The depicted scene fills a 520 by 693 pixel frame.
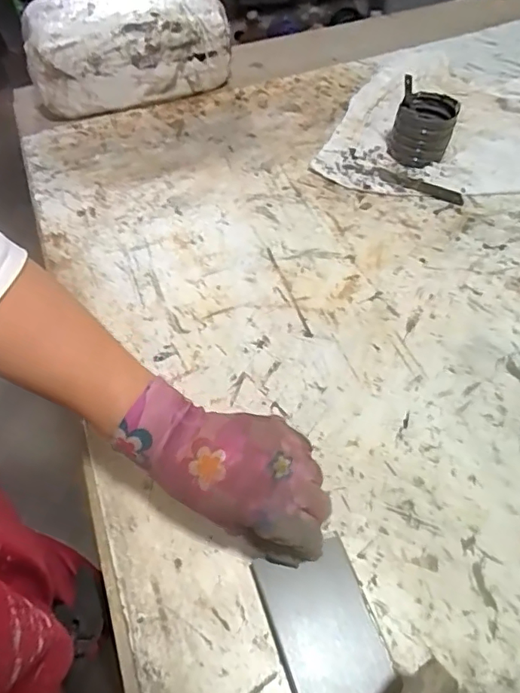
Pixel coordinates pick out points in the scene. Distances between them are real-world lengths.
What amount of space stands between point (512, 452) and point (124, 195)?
0.482m

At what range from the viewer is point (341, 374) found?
0.466 m

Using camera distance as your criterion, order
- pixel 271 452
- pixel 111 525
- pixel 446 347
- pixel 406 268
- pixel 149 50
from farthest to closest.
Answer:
pixel 149 50, pixel 406 268, pixel 446 347, pixel 111 525, pixel 271 452

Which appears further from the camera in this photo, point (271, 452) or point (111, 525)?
point (111, 525)

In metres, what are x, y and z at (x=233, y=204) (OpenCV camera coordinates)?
(-0.031, -0.161, 0.596)

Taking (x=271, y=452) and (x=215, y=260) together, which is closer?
(x=271, y=452)

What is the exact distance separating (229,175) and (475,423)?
1.281 ft

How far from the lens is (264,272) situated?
53.7 centimetres

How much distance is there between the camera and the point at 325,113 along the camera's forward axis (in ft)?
2.296

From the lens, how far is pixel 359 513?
0.396m

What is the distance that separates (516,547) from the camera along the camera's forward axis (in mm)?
382

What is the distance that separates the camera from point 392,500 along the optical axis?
40.3 centimetres

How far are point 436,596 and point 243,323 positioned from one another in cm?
27.8

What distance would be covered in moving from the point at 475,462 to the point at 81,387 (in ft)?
1.015

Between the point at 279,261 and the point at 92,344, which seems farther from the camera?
the point at 279,261

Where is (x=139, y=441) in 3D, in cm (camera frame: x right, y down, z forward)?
(-7.7, 6.1, 32.9)

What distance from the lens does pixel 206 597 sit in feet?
1.183

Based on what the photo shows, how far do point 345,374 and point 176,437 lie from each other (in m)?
0.191

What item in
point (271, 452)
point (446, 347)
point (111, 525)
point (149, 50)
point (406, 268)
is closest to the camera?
point (271, 452)

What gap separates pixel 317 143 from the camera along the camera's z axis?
65.7cm

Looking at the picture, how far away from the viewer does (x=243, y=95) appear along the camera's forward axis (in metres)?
0.724

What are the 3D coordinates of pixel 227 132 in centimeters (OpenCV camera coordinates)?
(-4.1, -27.5, 67.7)

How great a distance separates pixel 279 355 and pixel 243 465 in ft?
0.562
